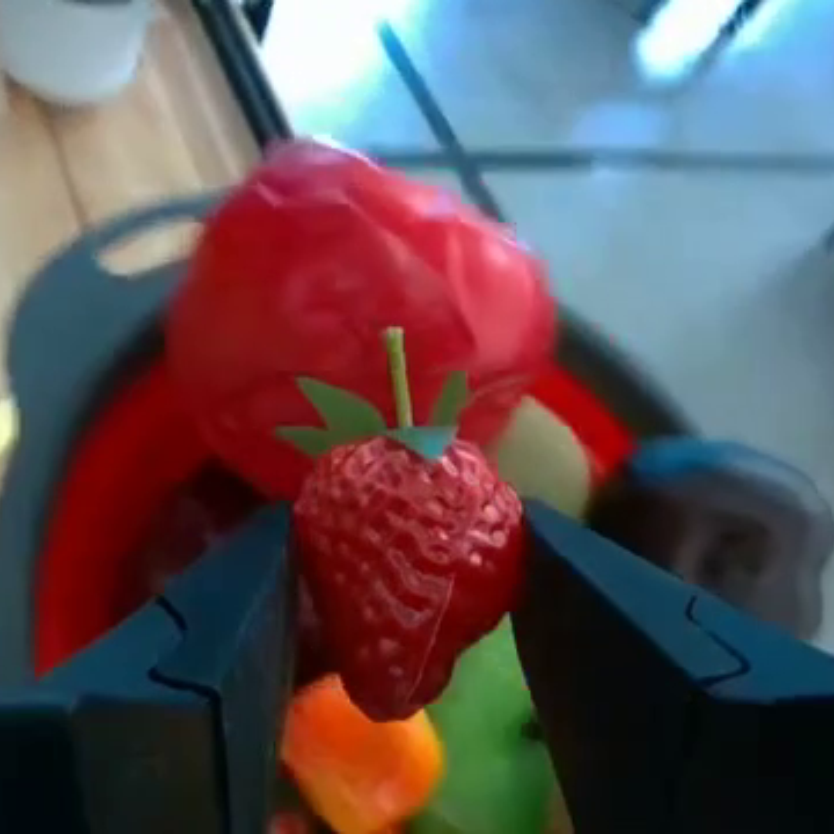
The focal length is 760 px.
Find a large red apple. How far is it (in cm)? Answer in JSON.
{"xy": [341, 253], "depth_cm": 13.2}
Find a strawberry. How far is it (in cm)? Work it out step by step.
Location: (408, 531)
Edge pixels: (309, 588), (486, 461)
Apparent size = √((486 - 309)² + (588 - 461)²) = 218 px
True size ≈ 2.8 cm
Depth = focal length × true size / apparent size = 760 × 2.8 / 218 = 9.8 cm
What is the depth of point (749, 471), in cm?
17.2
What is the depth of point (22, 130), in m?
0.470
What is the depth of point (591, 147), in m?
2.365
